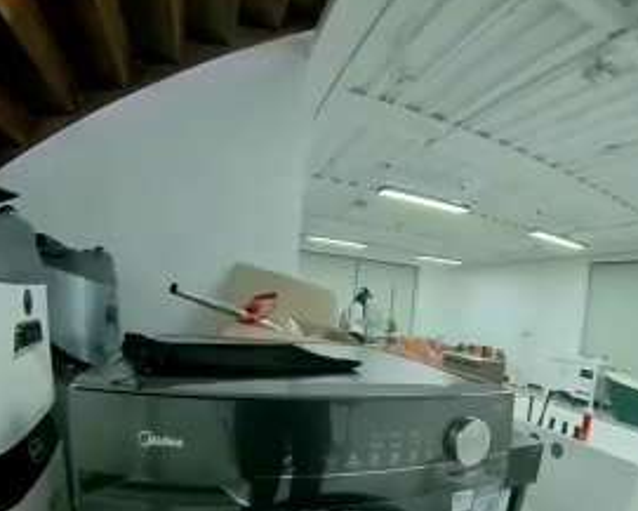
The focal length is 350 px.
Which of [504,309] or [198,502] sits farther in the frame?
[504,309]

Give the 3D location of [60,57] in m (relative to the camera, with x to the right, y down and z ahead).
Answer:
(-1.115, -0.925, 1.359)

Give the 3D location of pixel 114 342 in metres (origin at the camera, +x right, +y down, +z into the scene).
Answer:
(-0.870, 0.334, 1.365)

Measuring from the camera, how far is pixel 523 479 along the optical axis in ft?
3.176

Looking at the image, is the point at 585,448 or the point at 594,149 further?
the point at 594,149

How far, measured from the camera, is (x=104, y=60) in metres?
1.490

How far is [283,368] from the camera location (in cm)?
50.3

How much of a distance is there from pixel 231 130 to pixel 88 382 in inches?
73.52

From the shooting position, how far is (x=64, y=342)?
107.1cm

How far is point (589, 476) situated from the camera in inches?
64.59

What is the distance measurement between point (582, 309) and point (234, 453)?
7.521m

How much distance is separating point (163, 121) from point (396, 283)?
20.991 feet

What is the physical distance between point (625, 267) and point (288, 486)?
24.744 ft

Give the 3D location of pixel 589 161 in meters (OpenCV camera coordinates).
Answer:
(2.826, -1.138, 3.324)

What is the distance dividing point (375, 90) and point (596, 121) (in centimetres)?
194.5

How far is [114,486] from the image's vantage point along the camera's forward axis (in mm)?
310

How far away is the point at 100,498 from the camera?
0.305 metres

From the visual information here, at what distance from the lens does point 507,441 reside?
1.505 ft

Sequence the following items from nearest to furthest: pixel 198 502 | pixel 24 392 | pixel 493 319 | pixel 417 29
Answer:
pixel 198 502
pixel 24 392
pixel 417 29
pixel 493 319

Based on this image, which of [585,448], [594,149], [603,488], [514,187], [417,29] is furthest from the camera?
[514,187]

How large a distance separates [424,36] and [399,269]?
18.802 feet

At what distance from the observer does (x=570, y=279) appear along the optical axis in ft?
20.150

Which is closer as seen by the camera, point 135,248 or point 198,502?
point 198,502
